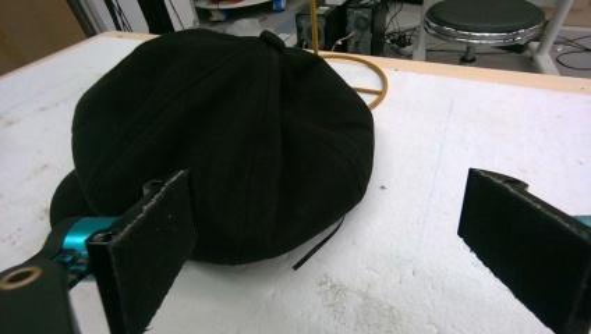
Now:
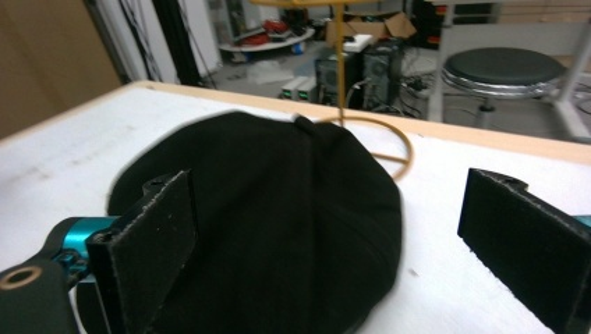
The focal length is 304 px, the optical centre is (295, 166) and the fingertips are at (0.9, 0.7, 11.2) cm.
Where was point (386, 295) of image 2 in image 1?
[356, 206]
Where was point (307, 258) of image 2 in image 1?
[275, 162]
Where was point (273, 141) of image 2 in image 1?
[239, 54]
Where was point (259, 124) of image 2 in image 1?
[224, 38]
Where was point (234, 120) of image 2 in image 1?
[197, 33]
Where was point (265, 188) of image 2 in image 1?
[231, 97]
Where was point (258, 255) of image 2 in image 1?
[225, 159]
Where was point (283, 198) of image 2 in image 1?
[250, 107]
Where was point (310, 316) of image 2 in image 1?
[279, 216]
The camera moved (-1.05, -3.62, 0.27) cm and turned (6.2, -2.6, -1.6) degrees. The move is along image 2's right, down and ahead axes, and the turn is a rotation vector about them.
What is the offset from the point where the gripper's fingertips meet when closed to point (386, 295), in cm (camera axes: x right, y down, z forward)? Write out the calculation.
Same point in image 1: (356, 206)
Lens distortion: small
With the camera's turn undone = (356, 206) rotated by (-6.2, 2.6, 1.6) degrees = (370, 243)
Shift in y = 243 - 295 = -52 px
Pixels from centre = 243 - 166 = 77 px
Depth = (focal length * move down - pixels from centre * move ahead) / shift = (304 * (-3.62) - 77 * 0.27) / (-52) = (-1100.48 - 20.79) / (-52) = -1121.27 / (-52) = 21.6 cm
Right of the camera = (x - centre x) * depth / focal length = (386 - 295) * 21.6 / 304 = 6.5 cm
Down from the camera = (y - centre y) * depth / focal length = (295 - 166) * 21.6 / 304 = 9.2 cm
Offset = (right, down, depth) - fingertips = (6.5, 9.2, 21.6) - (0.9, 0.7, 11.2) = (5.6, 8.5, 10.4) cm
Is that point where the fingertips would close? no
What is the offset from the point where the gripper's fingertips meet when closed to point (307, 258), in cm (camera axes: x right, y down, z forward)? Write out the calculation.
Same point in image 1: (275, 162)
Lens distortion: small
With the camera's turn undone = (275, 162) rotated by (-6.2, 2.6, 1.6) degrees = (288, 195)
Shift in y = 195 - 258 = -63 px
Pixels from centre = 195 - 166 = 29 px
Depth = (focal length * move down - pixels from centre * move ahead) / shift = (304 * (-3.62) - 29 * 0.27) / (-63) = (-1100.48 - 7.83) / (-63) = -1108.31 / (-63) = 17.6 cm
Right of the camera = (x - centre x) * depth / focal length = (307 - 295) * 17.6 / 304 = 0.7 cm
Down from the camera = (y - centre y) * depth / focal length = (258 - 166) * 17.6 / 304 = 5.3 cm
Offset = (right, down, depth) - fingertips = (0.7, 5.3, 17.6) - (0.9, 0.7, 11.2) = (-0.2, 4.6, 6.4) cm
Is that point where the fingertips would close? no
